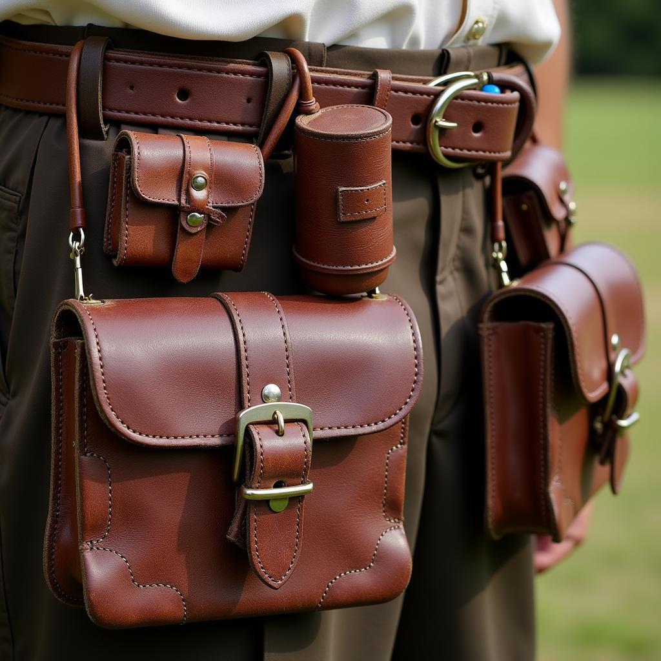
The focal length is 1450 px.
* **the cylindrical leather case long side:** 10.3 cm
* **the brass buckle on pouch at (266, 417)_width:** 4.1 cm
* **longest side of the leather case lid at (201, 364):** 19.5 cm
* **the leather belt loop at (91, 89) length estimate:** 5.5 cm
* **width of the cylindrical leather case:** 5.2 cm
